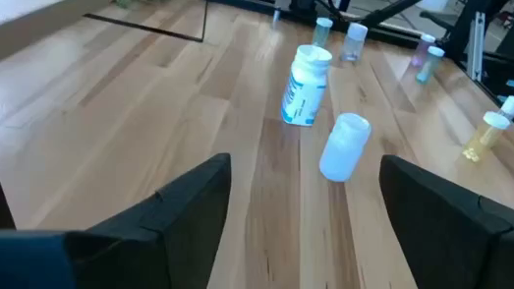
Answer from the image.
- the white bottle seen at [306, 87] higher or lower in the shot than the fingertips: Higher.
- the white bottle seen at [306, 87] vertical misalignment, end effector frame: 3.5 centimetres down.
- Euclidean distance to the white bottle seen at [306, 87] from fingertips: 24.1 centimetres.
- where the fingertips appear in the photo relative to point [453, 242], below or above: Above.
